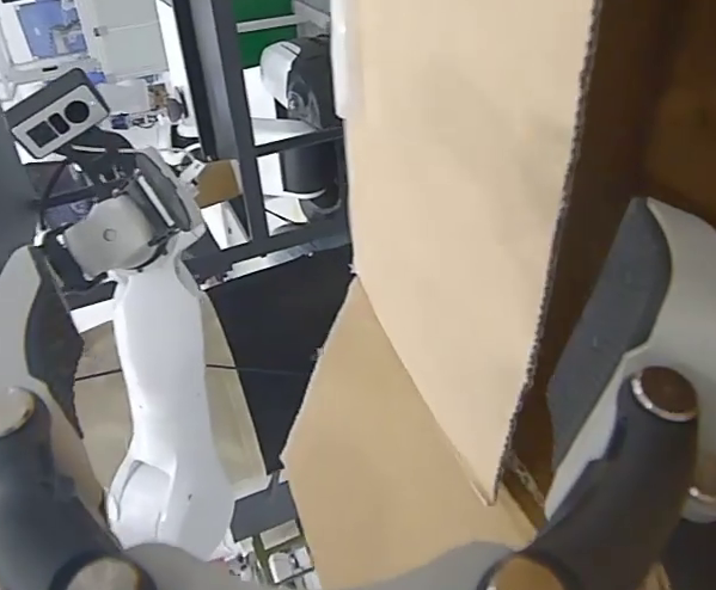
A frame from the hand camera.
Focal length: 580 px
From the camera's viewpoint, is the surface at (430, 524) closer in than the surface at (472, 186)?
no
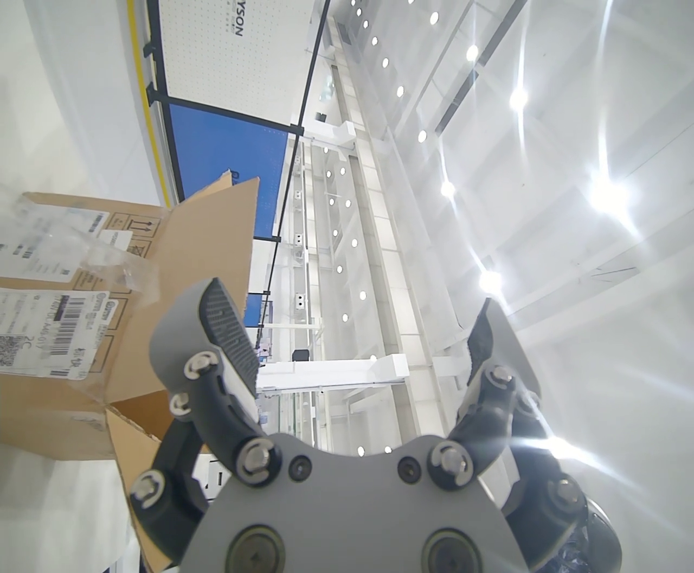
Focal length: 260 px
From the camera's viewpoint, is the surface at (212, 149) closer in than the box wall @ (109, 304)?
no
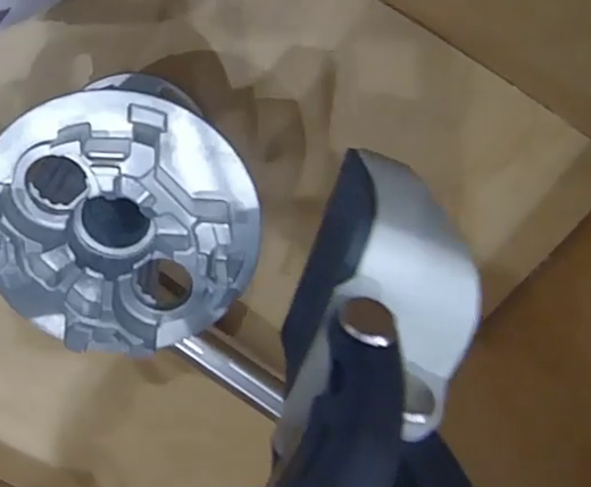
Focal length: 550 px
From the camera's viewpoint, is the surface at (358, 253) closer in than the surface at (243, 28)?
yes
